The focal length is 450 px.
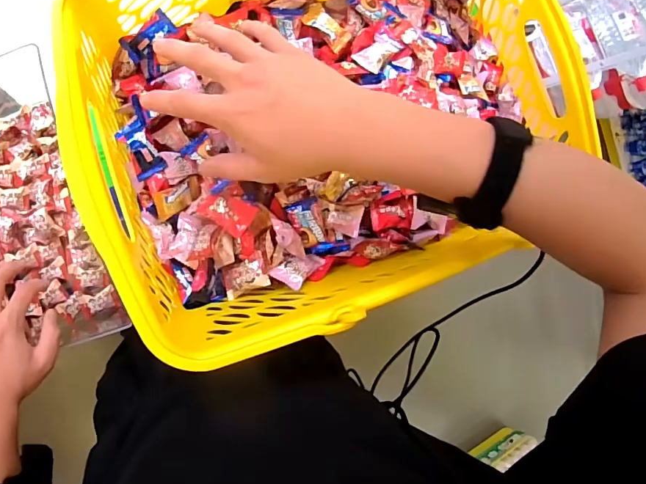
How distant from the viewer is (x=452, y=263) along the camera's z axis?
1.171ft

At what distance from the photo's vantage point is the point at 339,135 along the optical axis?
280 millimetres

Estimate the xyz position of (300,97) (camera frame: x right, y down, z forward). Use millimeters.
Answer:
(-13, -93, 281)

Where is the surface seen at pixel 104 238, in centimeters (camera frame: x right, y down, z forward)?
(-13.7, -0.2, 26.0)

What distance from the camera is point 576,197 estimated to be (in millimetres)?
257

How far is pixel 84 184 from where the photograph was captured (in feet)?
0.843

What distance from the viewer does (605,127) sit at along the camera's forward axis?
2458 mm

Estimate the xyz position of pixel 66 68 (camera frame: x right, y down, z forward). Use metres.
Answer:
(-0.168, -0.118, 0.250)

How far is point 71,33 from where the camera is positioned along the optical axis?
0.251 m

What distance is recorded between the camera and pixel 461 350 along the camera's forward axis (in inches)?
79.23

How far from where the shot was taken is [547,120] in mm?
449

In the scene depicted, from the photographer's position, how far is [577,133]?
1.377 ft
